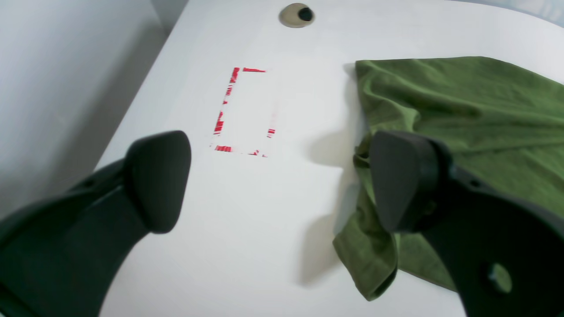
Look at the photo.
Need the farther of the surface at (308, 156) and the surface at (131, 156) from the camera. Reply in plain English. That would be the surface at (308, 156).
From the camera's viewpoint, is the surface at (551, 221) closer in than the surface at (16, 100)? Yes.
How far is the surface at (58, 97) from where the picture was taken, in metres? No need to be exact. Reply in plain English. Around 0.44 m.
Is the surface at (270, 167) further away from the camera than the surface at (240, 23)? No.
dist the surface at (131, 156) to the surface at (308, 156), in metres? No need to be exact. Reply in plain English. About 0.25 m, straight-line.
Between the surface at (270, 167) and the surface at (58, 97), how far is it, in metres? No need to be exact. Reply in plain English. approx 0.45 m
